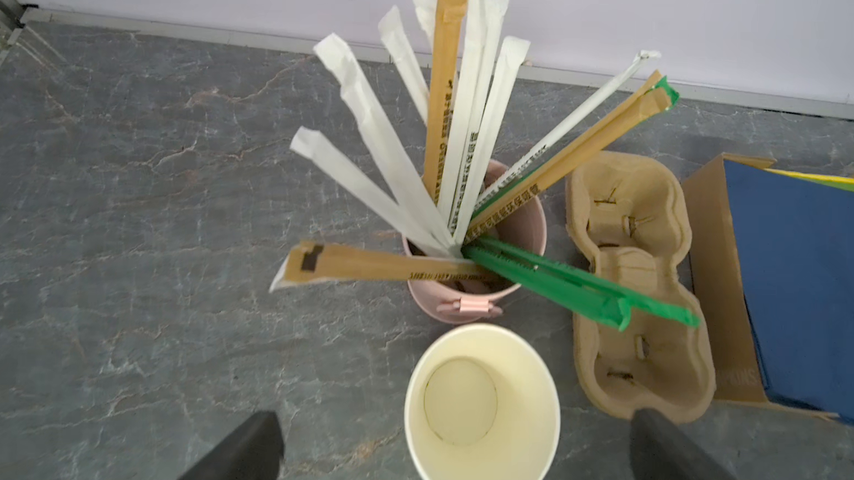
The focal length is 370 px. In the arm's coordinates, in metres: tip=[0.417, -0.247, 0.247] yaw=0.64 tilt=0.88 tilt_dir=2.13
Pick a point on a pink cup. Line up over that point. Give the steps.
Pink cup: at (457, 307)
Where the gripper would land: (419, 416)
Offset right in the picture ≈ 0.024 m
Offset up in the picture ≈ 0.058 m
Picture right, in the arm's axes = (cos(yaw), sin(yaw)) = (cos(0.64), sin(0.64)) = (0.802, 0.597)
Picture up, in the arm's axes = (-sin(yaw), cos(yaw)) = (-0.597, 0.802)
Move = offset right * picture right + offset up * picture up = 0.024 * (0.802, 0.597) + 0.058 * (-0.597, 0.802) = (-0.015, 0.061) m
Goal = tip + move = (0.417, -0.247) + (-0.015, 0.061) = (0.402, -0.186) m
Distance to move = sqrt((-0.015)^2 + 0.061^2) = 0.063 m
Lined up before the move (within 0.02 m)? 0.063 >= 0.02, so no
